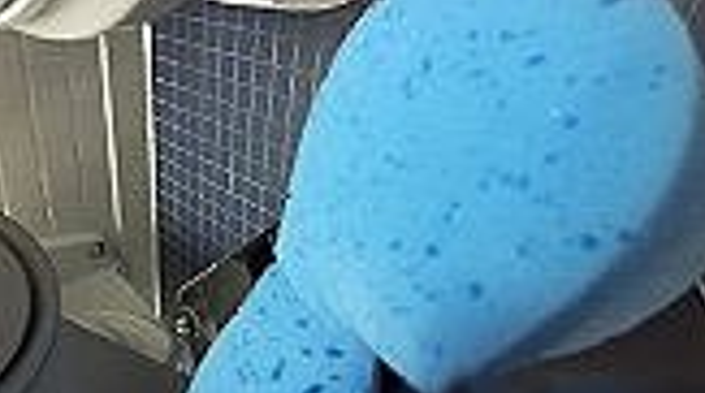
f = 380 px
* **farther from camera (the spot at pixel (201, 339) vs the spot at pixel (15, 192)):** The spot at pixel (15, 192).
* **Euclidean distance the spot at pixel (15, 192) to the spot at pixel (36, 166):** 7 cm.
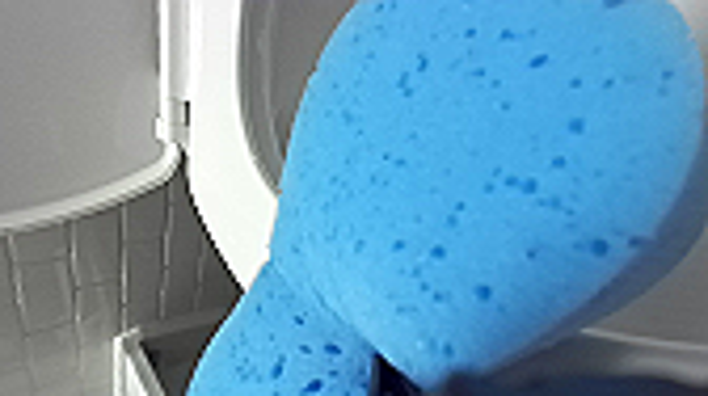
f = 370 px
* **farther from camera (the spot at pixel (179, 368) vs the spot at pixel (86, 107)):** The spot at pixel (179, 368).
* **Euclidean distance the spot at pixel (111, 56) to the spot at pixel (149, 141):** 7 cm.
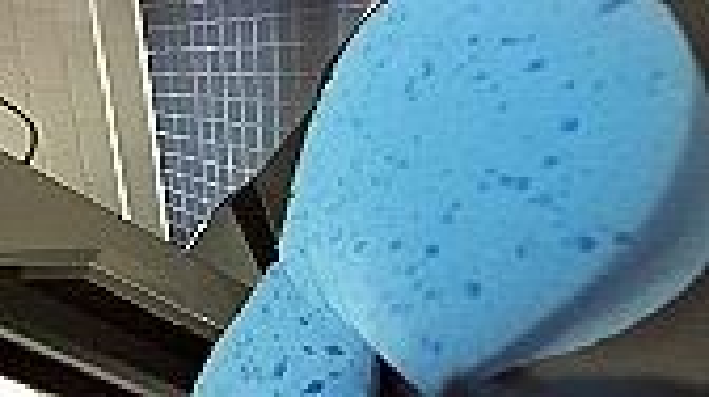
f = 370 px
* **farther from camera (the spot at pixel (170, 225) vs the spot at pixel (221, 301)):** The spot at pixel (170, 225).
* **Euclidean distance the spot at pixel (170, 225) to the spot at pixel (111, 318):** 101 cm.
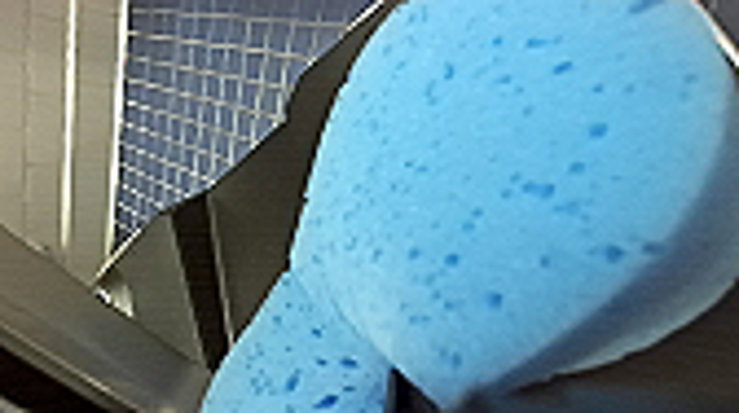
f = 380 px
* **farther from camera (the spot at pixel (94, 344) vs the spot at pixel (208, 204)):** The spot at pixel (208, 204).
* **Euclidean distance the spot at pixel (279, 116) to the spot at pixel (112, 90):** 57 cm.
